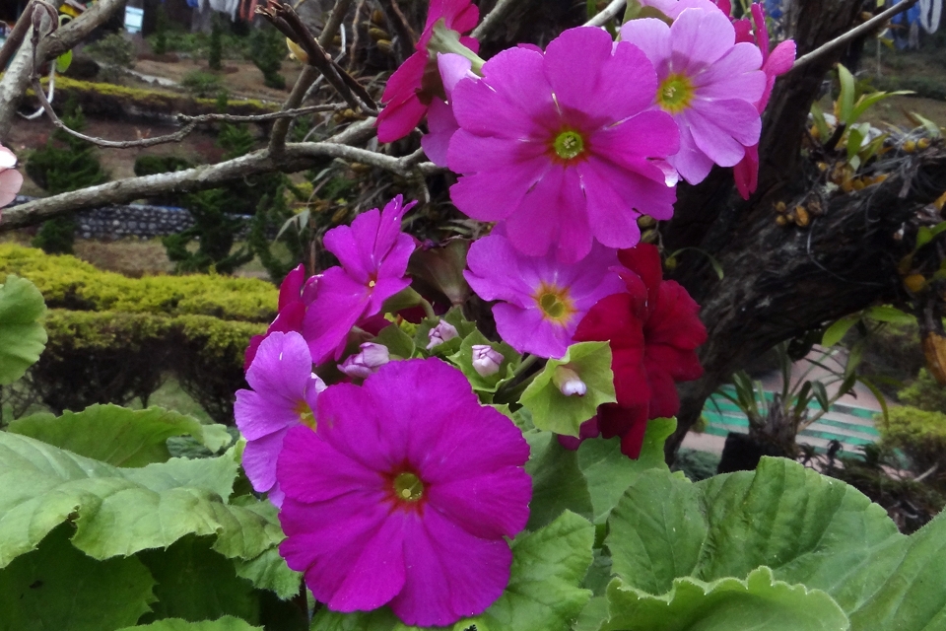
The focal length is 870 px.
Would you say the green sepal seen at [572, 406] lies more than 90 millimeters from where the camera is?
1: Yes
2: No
1: Yes
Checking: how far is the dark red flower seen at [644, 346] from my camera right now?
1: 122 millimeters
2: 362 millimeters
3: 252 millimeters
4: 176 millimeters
4: 176 millimeters
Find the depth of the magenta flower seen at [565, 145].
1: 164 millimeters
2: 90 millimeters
1: 164 millimeters
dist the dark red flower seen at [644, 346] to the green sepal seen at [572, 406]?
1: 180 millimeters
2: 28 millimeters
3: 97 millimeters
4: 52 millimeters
2: 28 millimeters
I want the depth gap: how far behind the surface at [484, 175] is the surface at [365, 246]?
27 millimeters
